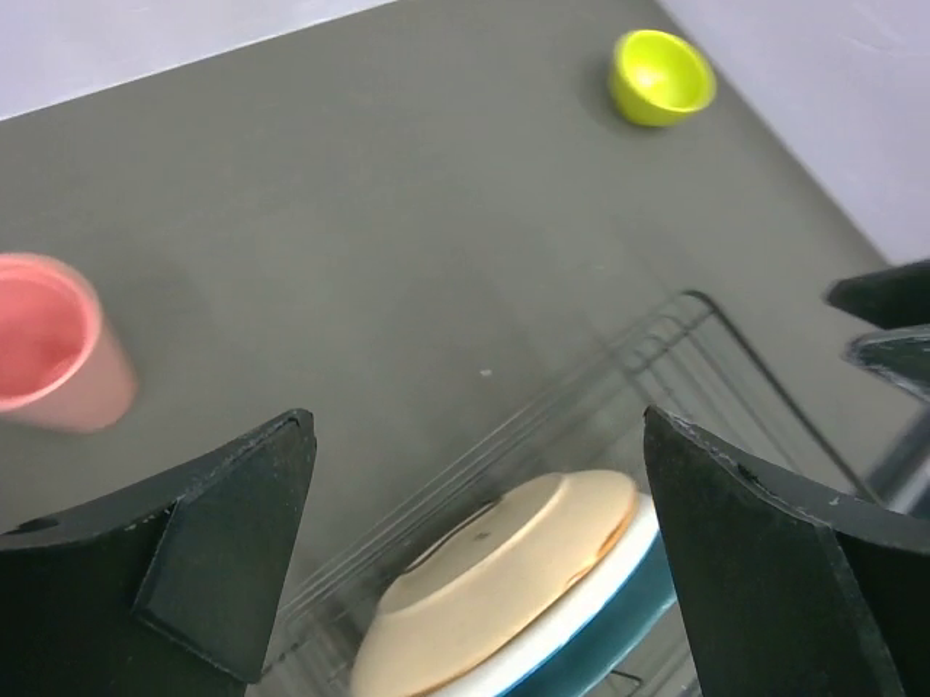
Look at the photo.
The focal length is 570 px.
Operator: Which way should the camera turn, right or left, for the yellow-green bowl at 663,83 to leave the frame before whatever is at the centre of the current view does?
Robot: left
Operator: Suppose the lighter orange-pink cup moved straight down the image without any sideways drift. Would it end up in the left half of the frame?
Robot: yes
